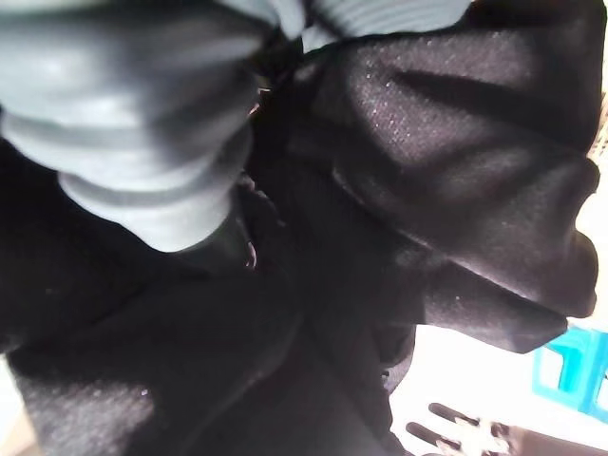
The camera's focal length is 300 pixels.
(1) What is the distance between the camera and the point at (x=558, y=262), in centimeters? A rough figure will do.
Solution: ~9 centimeters
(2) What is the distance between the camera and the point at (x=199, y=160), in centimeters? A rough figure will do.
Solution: ~6 centimeters
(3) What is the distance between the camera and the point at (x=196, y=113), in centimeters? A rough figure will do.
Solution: ~6 centimeters
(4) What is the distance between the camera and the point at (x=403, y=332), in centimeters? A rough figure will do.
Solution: ~12 centimeters
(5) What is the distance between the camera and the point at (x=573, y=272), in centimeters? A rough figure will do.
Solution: ~9 centimeters
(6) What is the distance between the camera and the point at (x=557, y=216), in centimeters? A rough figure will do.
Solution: ~8 centimeters
